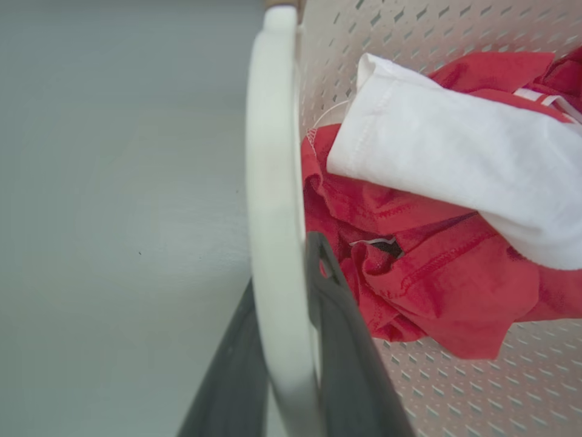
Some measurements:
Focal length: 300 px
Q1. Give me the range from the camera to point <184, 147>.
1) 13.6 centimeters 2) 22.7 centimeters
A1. 2

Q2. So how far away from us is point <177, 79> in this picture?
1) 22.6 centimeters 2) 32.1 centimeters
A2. 1

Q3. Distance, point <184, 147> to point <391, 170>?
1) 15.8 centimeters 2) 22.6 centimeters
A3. 1

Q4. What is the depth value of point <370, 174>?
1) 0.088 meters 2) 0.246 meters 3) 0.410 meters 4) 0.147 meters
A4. 4

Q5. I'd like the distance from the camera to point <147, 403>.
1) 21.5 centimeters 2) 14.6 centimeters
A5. 1

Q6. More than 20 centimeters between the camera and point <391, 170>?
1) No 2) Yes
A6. 1

